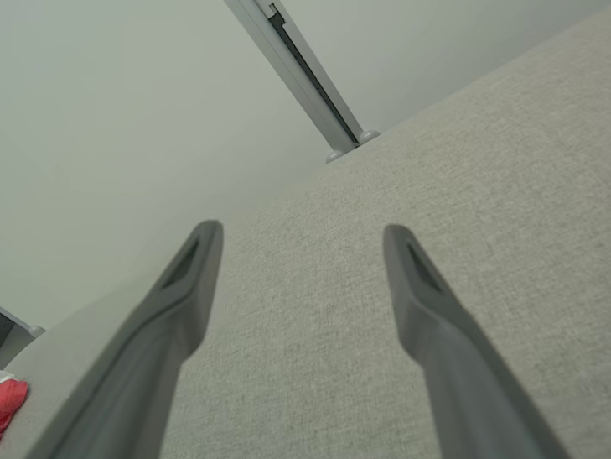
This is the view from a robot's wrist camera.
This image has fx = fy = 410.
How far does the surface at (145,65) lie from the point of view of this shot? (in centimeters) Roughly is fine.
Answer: 64 cm
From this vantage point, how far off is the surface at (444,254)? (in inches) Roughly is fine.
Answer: 9 in
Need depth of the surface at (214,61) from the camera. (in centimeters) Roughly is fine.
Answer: 63 cm
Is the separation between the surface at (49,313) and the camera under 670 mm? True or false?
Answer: false
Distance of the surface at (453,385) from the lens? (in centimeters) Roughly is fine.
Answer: 7 cm
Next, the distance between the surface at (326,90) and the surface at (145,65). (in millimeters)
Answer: 292 mm
